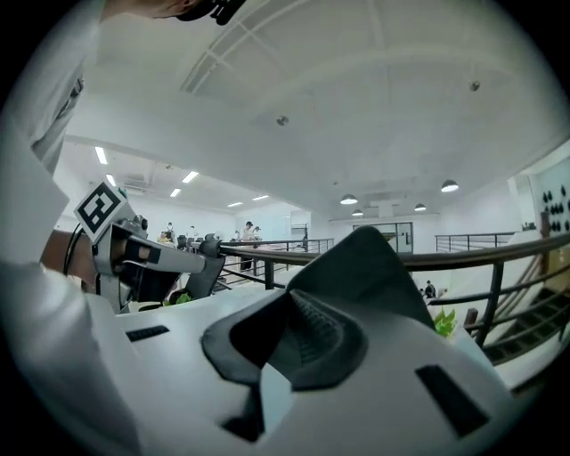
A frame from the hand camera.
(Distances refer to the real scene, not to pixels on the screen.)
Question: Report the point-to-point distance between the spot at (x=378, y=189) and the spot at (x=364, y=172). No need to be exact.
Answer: approx 1.5 meters

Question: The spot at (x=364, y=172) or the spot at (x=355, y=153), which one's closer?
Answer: That would be the spot at (x=355, y=153).

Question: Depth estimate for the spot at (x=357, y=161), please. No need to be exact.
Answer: Close to 3.4 meters.

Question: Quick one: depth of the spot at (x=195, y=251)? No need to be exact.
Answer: That's 1.6 meters.

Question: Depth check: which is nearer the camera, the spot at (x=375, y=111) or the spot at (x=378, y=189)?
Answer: That's the spot at (x=375, y=111).

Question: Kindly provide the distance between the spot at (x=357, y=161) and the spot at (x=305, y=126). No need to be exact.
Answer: About 1.9 meters apart.

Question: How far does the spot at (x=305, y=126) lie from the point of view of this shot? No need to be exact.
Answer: Roughly 2.4 meters from the viewpoint.

